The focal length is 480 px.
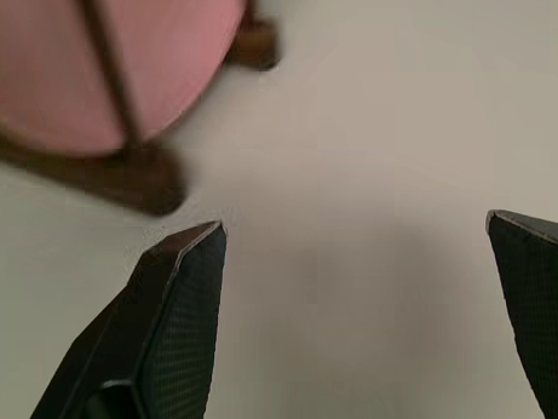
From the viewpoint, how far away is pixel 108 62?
0.492 ft

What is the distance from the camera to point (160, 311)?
0.222 ft

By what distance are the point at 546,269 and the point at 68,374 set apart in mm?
73

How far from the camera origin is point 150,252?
0.080 m

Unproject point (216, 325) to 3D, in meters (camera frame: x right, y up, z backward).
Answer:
(-0.012, -0.022, -0.093)

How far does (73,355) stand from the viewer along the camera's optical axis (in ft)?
0.211

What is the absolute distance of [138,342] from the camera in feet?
0.209

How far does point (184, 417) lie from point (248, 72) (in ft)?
0.668

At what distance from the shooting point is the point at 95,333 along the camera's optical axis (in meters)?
0.066

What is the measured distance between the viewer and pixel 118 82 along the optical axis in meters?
0.158

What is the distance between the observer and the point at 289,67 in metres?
0.250

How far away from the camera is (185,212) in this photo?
0.638ft

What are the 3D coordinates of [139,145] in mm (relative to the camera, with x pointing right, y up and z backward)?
(-53, 24, -186)

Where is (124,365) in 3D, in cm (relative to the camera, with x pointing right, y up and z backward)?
(-1.9, -2.0, -6.1)
